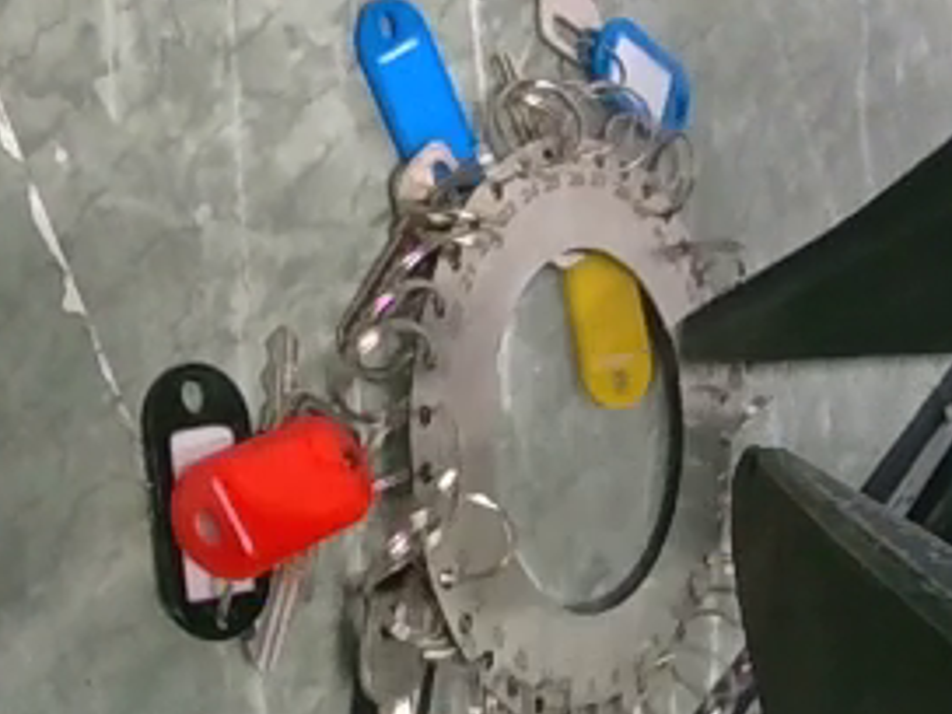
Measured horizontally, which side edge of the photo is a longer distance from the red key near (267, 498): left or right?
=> right
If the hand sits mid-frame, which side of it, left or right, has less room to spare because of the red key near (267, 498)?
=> left
